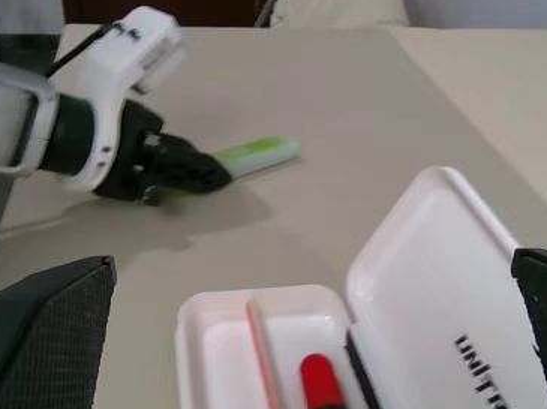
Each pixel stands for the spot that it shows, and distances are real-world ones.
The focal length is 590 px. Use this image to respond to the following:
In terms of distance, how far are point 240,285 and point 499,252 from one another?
0.152 m

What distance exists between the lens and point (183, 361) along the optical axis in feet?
0.913

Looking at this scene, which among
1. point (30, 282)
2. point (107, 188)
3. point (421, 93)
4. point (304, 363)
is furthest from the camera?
point (421, 93)

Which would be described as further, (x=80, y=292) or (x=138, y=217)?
(x=138, y=217)

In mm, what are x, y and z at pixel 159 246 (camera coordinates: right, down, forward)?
(-68, 25, 354)

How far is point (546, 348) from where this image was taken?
0.090 metres

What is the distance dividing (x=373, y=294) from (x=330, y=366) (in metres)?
0.041

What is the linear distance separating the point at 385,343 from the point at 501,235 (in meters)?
0.078

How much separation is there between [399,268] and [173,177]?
0.552ft

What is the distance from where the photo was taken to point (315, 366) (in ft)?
0.882

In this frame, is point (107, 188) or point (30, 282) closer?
point (30, 282)

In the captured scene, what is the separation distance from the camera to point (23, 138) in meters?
0.317

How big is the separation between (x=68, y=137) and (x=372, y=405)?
214 mm

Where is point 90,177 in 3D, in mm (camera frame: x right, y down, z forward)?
(-106, -16, 342)

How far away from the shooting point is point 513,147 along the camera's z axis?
19.57 inches

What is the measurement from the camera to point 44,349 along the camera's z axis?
0.230 feet

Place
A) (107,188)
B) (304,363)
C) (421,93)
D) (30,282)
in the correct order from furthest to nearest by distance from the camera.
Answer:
(421,93) → (107,188) → (304,363) → (30,282)

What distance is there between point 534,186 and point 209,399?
1.011 ft

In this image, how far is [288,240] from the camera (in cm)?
36.8

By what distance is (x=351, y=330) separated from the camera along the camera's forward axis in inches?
11.38

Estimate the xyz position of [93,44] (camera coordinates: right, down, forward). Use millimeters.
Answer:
(-105, -94, 349)

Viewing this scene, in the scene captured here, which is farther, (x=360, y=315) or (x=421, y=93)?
(x=421, y=93)

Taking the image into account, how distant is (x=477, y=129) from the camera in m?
0.522
